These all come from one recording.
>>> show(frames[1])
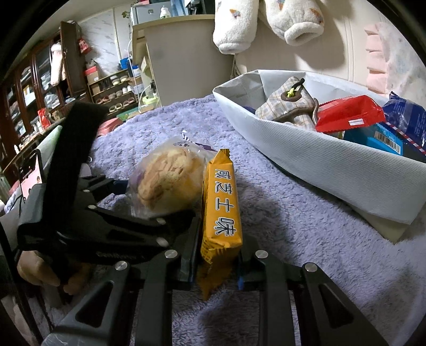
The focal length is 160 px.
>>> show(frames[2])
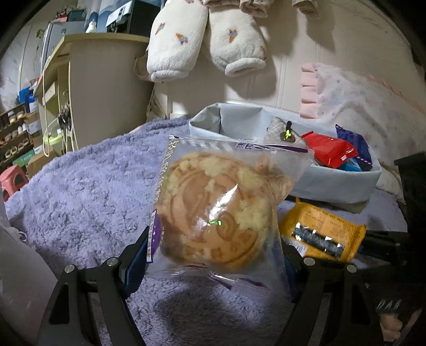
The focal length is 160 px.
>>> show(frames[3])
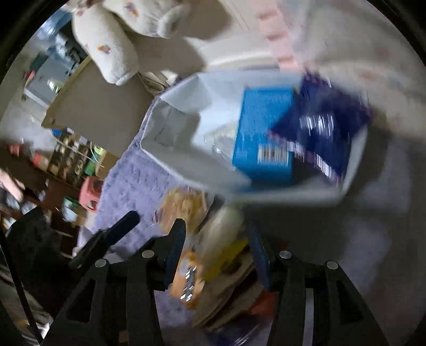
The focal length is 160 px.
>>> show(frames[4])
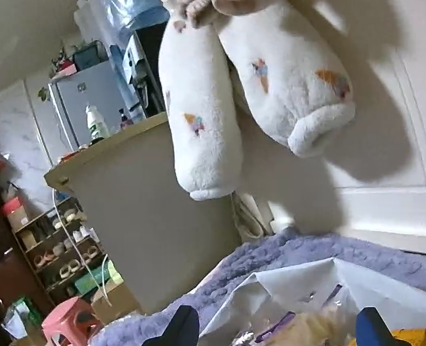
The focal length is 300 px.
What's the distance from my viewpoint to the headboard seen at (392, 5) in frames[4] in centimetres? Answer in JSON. {"answer_cm": 25.8}
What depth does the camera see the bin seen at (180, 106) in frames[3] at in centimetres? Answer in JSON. {"answer_cm": 29.4}
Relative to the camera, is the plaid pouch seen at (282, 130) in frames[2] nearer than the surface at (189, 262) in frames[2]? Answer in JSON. {"answer": false}
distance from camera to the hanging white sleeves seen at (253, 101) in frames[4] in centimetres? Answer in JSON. {"answer_cm": 41.8}
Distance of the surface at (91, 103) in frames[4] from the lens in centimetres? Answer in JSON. {"answer_cm": 175.3}
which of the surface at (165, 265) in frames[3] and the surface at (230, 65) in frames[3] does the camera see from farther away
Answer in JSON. {"answer": "surface at (230, 65) in frames[3]"}
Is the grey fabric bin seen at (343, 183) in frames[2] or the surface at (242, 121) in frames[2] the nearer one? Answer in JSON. {"answer": "grey fabric bin seen at (343, 183) in frames[2]"}
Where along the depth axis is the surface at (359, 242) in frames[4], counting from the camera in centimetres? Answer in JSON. {"answer_cm": 44.1}
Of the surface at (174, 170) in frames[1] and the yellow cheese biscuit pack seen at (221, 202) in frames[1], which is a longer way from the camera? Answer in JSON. {"answer": "surface at (174, 170) in frames[1]"}
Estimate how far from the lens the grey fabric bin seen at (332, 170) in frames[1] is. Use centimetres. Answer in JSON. {"answer_cm": 10.5}
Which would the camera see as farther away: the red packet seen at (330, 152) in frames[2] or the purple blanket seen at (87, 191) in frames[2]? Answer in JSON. {"answer": "purple blanket"}
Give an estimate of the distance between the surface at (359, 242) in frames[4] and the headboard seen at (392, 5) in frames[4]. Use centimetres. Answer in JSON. {"answer_cm": 37.4}
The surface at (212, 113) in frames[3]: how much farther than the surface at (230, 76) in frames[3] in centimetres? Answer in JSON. {"answer_cm": 11.8}
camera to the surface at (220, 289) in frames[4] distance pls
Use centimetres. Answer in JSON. {"answer_cm": 49.1}
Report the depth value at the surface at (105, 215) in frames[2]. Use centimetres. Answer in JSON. {"answer_cm": 18.3}
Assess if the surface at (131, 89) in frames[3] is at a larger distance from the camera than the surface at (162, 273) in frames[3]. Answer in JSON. {"answer": true}
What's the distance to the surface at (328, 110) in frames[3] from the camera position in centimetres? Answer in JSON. {"answer_cm": 10.1}
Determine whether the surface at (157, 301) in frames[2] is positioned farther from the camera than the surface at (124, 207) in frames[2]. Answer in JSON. {"answer": false}
